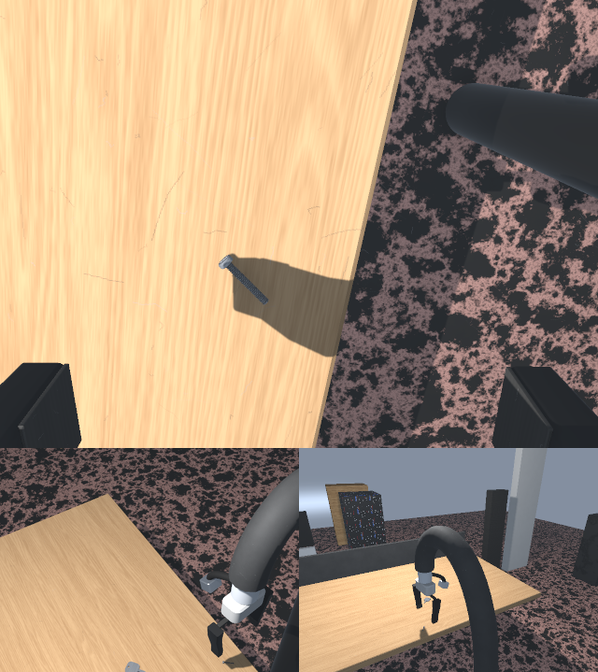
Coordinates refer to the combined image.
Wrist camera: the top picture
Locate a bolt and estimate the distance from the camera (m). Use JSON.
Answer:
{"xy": [242, 278], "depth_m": 0.180}

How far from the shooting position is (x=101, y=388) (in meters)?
0.200

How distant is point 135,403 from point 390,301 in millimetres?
779

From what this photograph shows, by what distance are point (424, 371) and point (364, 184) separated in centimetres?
91.1

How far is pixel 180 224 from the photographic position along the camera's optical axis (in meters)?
0.177

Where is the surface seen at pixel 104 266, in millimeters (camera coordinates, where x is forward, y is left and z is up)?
(182, 74, -16)

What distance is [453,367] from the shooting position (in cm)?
98.9

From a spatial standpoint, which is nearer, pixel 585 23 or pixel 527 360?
pixel 585 23

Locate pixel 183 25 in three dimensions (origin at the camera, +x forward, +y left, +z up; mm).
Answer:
(154, 38, 64)

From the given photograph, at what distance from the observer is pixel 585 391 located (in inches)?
39.85

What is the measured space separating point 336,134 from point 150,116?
65 mm

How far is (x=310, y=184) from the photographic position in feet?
0.565

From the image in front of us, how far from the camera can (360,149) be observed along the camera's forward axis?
0.551 ft

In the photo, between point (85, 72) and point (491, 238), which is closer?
point (85, 72)

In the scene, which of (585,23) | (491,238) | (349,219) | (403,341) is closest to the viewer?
(349,219)

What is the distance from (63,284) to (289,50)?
12.2 centimetres

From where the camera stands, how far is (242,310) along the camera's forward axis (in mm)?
189

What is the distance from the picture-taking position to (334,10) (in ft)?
0.503
